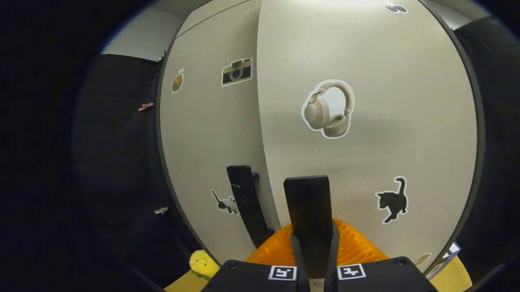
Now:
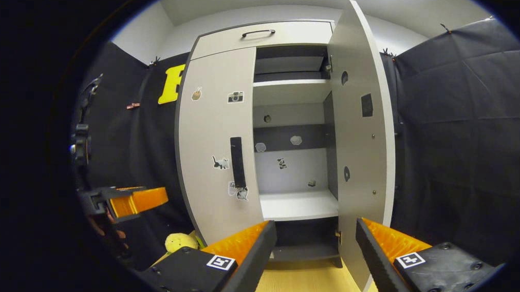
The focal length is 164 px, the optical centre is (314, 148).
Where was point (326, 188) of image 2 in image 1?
hidden
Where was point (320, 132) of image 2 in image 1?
hidden
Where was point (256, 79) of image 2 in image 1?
hidden
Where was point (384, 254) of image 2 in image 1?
on the gripper
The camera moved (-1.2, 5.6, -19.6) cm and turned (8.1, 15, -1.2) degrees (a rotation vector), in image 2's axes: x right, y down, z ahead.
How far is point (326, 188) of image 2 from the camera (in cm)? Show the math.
Match in image 1: hidden, so can't triangulate
Estimated depth: about 71.5 cm
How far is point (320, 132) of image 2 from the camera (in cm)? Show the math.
Match in image 1: hidden, so can't triangulate
Estimated depth: about 70.5 cm
